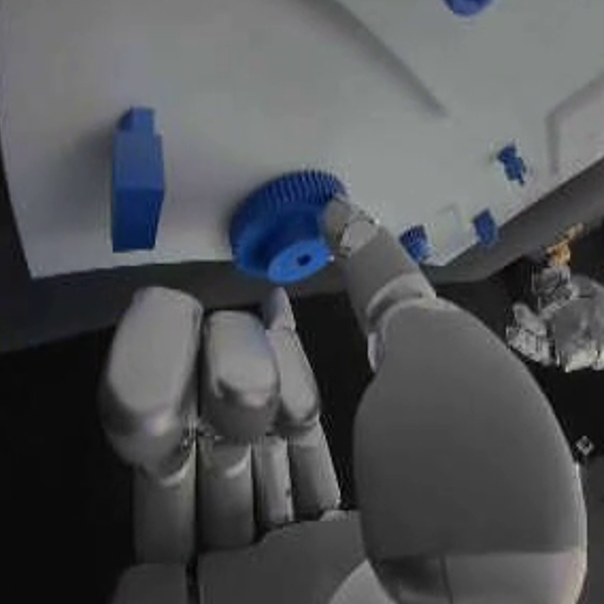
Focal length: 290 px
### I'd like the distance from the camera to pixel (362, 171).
roughly 13.5 cm

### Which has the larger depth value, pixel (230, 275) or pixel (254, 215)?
pixel (230, 275)

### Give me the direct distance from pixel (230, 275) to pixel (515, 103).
roughly 18.5 cm

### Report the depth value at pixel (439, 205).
roughly 19.1 cm

